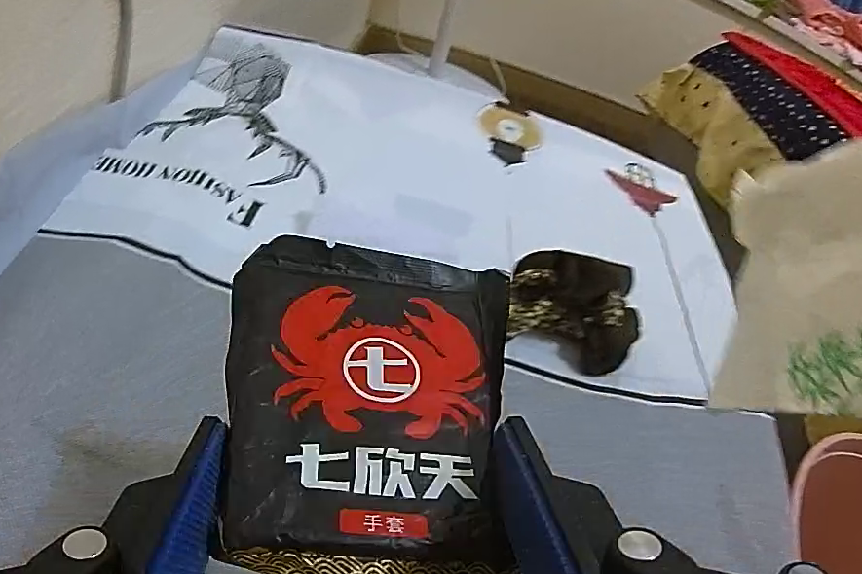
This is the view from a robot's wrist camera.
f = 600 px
Determine whether the black packet is narrower than 4 inches.
Yes.
Can you tell how far the black packet is from the camera? Use a full sentence.
The scene depth at the black packet is 5.0 inches.
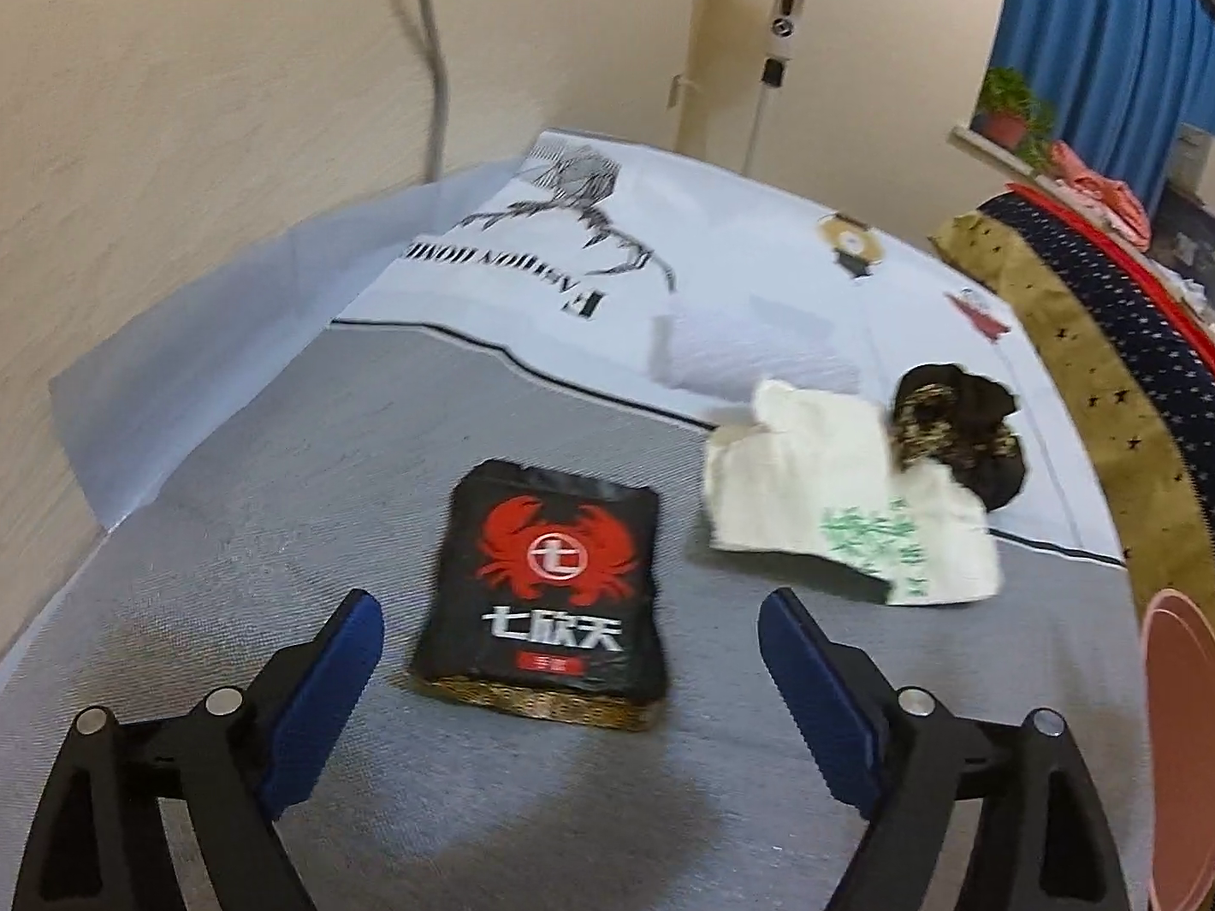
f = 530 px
Can you tell how far the black packet seen at (541, 624) is from the camera? Use a full sentence.
The scene depth at the black packet seen at (541, 624) is 5.4 inches.
